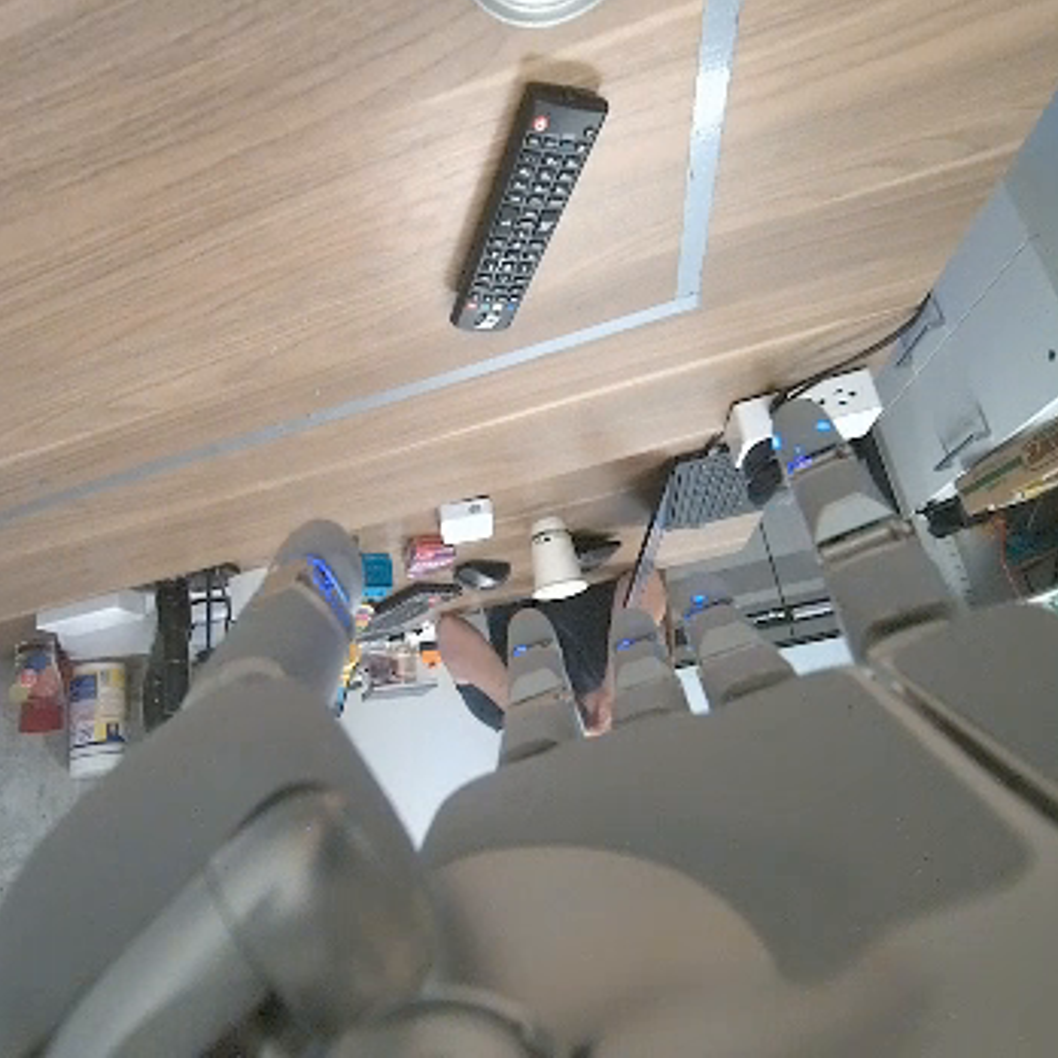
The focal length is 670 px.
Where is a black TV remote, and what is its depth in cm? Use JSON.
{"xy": [563, 114], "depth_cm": 35.7}
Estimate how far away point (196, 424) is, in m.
0.599
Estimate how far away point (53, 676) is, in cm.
126.1
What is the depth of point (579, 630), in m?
1.576
